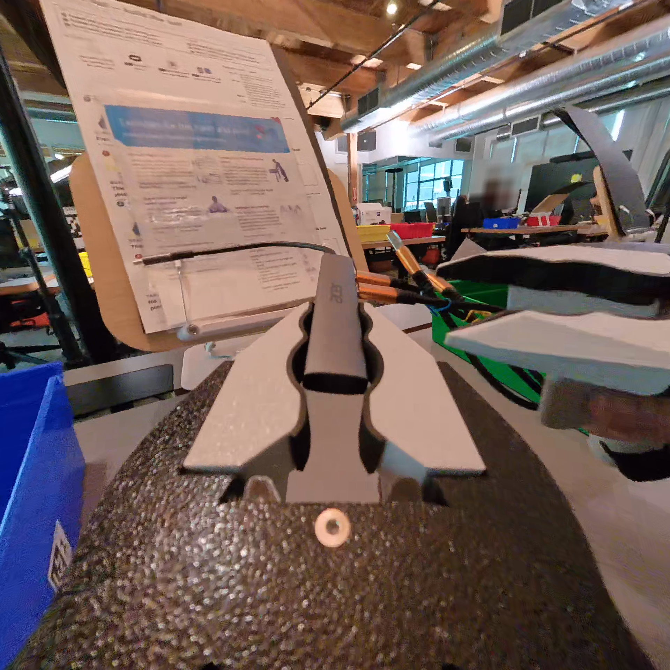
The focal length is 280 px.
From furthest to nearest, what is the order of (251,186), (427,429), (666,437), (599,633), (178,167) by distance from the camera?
(251,186)
(178,167)
(666,437)
(427,429)
(599,633)

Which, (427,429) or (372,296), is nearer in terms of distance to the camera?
(427,429)

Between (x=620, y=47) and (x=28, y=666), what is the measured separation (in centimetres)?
666.6

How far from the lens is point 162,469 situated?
6.3 cm

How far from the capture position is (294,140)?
425 millimetres

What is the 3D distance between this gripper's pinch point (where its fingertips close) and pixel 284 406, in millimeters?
83

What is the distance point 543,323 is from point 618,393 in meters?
0.052

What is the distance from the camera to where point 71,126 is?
476.5 cm

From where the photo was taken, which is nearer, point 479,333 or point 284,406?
point 284,406

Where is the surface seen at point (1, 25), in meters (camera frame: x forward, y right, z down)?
(3.383, -4.013, -3.719)

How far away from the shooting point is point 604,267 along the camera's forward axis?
12.7cm

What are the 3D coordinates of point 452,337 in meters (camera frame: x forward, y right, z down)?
(0.109, 0.046, 0.001)

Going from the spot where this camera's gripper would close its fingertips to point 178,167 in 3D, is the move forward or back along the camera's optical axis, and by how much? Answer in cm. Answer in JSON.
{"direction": "forward", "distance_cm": 18.7}

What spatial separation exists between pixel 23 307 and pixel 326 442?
90.67 inches

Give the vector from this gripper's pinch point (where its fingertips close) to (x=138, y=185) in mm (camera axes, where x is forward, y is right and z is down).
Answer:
(164, -222, -155)

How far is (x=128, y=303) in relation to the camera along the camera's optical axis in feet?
0.967

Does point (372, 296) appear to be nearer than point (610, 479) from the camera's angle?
Yes

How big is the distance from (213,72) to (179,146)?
14.6 cm

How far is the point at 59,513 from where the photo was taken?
17.8cm

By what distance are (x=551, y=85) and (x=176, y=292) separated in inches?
274.36

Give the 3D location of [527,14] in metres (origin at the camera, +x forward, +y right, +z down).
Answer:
(2.694, 1.844, -3.072)

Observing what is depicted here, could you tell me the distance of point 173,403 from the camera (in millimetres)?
359

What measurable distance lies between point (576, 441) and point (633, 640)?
308mm

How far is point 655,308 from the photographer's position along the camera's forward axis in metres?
0.130

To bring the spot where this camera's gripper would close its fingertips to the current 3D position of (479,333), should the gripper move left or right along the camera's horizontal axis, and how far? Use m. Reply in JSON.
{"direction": "right", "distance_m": 0.054}

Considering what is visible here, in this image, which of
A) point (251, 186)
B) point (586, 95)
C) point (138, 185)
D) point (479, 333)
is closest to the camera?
point (479, 333)

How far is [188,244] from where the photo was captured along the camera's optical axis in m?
0.330
